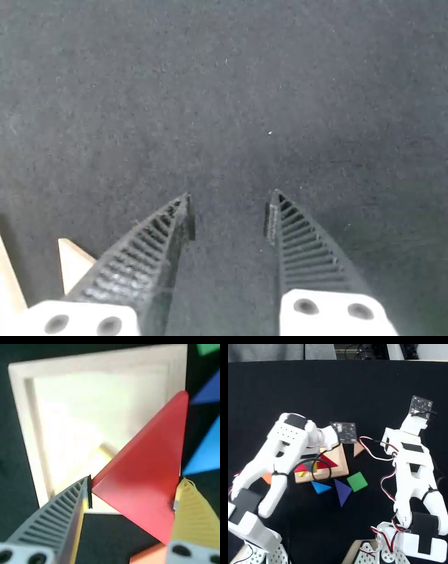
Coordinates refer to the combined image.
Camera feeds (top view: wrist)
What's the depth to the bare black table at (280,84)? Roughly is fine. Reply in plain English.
Looking through the camera, the bare black table at (280,84) is about 0.17 m away.
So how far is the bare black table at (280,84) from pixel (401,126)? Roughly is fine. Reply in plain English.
In the real scene, the bare black table at (280,84) and pixel (401,126) are separated by 0.06 m, point to point.
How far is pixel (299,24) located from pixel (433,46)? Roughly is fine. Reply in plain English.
From pixel (299,24) to pixel (433,46) it is 0.07 m.
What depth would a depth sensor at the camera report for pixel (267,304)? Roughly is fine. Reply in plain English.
Pixel (267,304) appears at a camera distance of 0.15 m.
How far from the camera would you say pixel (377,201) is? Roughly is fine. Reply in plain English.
Pixel (377,201) sits 0.15 m from the camera.
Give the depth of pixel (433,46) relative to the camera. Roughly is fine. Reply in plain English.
In camera coordinates, pixel (433,46) has a depth of 0.16 m.
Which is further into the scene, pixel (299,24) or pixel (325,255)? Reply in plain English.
In this photo, of pixel (299,24) and pixel (325,255), the more distant one is pixel (299,24).
